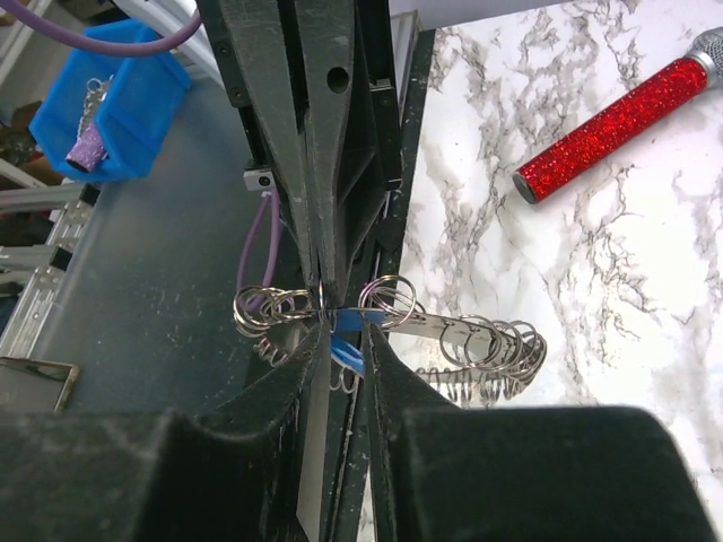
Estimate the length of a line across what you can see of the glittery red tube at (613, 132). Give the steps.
Real size ≈ 3.6 cm
Endpoints: (600, 113), (621, 144)
Apparent size = √((621 − 600)² + (144 − 113)²) = 37 px
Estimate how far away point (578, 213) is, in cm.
42.1
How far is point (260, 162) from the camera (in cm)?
21.9
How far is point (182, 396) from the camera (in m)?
0.502
